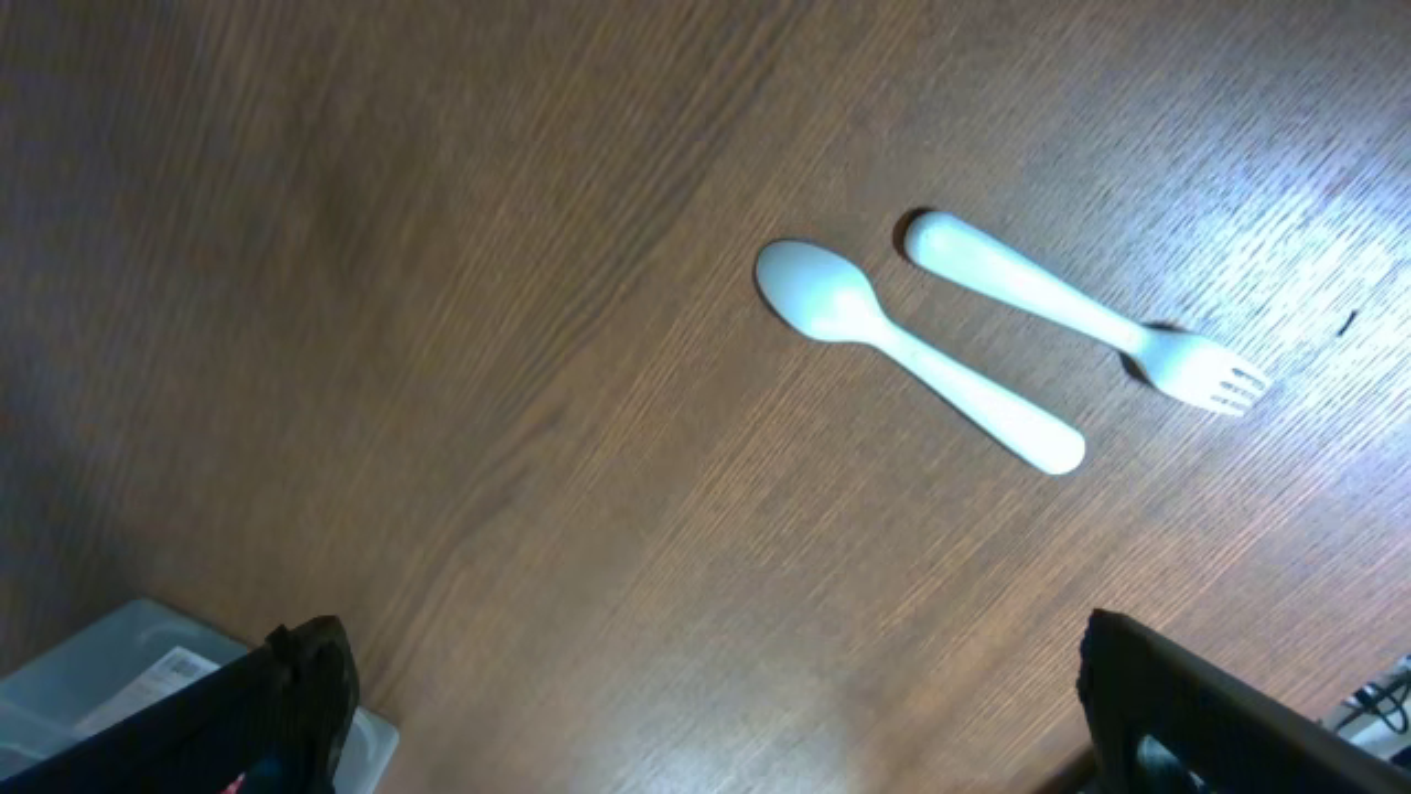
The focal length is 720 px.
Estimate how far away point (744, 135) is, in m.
0.276
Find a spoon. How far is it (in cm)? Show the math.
Pixel: (816, 287)
Opposite edges: (759, 254), (1075, 464)
Apparent size = √((1075 - 759)² + (464 - 254)²) = 379 px
Physical size ≈ 16.0 cm
Depth = focal length · physical size / apparent size = 720 · 16.0 / 379 = 30.4 cm
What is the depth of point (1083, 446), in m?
0.299
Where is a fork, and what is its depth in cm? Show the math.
Pixel: (1193, 367)
Opposite edges: (906, 231), (1256, 400)
Apparent size = √((1256 - 906)² + (400 - 231)²) = 389 px
Physical size ≈ 15.8 cm
Depth = focal length · physical size / apparent size = 720 · 15.8 / 389 = 29.2 cm
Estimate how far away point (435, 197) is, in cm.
29.6
